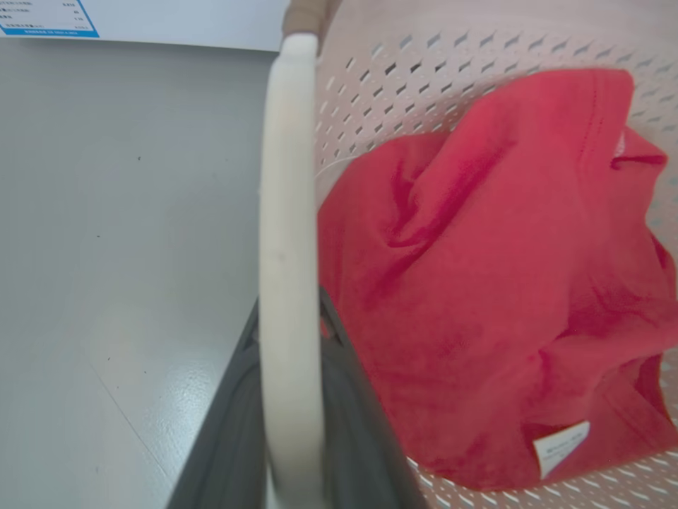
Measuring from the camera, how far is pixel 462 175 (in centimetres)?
14.9

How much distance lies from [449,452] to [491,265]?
88 millimetres

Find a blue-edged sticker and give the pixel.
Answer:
(39,16)

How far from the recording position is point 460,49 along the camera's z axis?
14.3 cm

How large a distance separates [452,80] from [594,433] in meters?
0.185

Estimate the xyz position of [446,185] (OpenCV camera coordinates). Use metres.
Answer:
(0.044, -0.029, 0.148)

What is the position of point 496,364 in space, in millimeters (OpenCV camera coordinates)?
(61, 43, 143)

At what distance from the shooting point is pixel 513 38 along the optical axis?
14.0 centimetres

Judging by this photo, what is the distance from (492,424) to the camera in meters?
0.158

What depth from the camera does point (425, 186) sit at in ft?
0.487

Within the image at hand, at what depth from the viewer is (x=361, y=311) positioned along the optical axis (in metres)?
0.158

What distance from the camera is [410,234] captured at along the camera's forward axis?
15.0cm

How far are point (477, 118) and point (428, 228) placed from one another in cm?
5.3

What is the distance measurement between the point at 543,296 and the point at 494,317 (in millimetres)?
19

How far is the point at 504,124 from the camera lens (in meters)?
0.150
